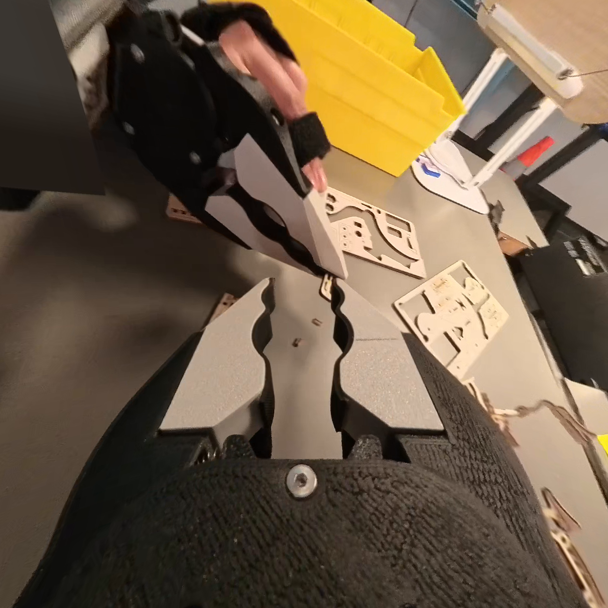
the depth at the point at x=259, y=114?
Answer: ~115mm
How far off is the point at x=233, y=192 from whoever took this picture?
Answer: ~153mm
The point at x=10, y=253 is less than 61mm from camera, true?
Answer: no
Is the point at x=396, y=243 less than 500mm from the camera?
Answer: yes
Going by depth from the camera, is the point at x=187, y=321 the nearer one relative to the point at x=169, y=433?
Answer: no
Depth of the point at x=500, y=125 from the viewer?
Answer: ~1241mm
